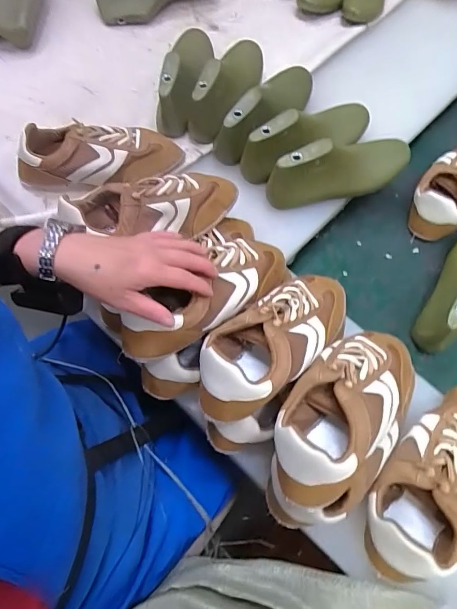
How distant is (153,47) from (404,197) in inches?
21.74

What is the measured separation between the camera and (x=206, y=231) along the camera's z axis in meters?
0.524

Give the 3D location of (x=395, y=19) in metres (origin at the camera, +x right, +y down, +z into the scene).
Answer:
(0.346, -0.589, 0.801)

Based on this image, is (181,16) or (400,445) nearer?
(400,445)

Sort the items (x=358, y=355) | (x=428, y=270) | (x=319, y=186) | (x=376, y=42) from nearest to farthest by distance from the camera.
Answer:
(x=358, y=355) → (x=319, y=186) → (x=428, y=270) → (x=376, y=42)

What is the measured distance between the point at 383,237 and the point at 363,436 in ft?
1.309

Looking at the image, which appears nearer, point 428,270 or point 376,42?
point 428,270

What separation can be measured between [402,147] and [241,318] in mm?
416

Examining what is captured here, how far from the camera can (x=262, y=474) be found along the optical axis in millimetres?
456

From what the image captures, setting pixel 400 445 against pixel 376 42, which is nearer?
pixel 400 445

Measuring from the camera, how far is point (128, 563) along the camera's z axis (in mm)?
424

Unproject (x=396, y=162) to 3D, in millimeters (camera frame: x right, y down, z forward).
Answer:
(264, -223, 612)

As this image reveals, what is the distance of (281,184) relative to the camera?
581 mm

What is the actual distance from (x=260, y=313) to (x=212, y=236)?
0.159m

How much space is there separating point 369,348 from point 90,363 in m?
0.368

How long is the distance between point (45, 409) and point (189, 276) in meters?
0.174

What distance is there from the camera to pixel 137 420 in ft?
1.697

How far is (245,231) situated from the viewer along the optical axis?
1.882ft

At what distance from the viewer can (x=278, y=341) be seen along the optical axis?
40.8 cm

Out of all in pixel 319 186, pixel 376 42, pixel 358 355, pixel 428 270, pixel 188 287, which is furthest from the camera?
pixel 376 42

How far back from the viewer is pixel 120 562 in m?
0.417

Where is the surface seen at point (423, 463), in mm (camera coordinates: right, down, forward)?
(209, 170, 422)

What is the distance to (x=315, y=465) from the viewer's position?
337 mm
